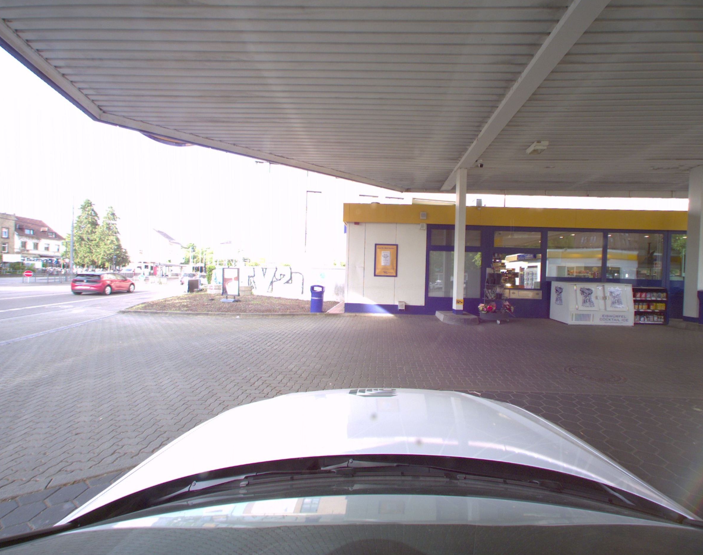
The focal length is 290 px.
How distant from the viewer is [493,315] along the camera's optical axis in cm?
784

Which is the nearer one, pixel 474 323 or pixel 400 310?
pixel 474 323

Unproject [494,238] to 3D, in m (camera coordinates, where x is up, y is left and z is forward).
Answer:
(1.42, -5.33, 10.37)

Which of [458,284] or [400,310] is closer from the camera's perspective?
[458,284]

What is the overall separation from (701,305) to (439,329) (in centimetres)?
744

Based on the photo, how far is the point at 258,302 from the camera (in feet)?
43.6

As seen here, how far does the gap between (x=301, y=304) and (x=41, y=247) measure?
9170cm

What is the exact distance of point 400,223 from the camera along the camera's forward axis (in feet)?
30.4

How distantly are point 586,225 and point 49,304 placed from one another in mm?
22910

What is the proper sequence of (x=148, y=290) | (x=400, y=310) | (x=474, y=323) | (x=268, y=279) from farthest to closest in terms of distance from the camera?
1. (x=148, y=290)
2. (x=268, y=279)
3. (x=400, y=310)
4. (x=474, y=323)

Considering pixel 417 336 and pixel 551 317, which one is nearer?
pixel 417 336

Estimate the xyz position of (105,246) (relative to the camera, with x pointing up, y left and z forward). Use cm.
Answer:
(683, 5432, 6747)

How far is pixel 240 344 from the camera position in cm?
626

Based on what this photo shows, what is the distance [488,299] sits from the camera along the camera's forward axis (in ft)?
26.5

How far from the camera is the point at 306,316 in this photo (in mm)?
9509

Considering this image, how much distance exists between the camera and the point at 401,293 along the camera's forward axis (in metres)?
9.27

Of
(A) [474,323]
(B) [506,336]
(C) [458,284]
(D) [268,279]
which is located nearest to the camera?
(B) [506,336]

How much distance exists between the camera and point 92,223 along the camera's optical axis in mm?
68121

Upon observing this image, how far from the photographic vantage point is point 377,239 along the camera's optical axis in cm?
935

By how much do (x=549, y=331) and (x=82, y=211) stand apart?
89410 millimetres

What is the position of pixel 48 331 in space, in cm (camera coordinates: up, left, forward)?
(-148, 841, 857)

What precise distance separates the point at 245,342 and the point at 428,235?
244 inches

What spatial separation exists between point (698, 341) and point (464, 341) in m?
5.65
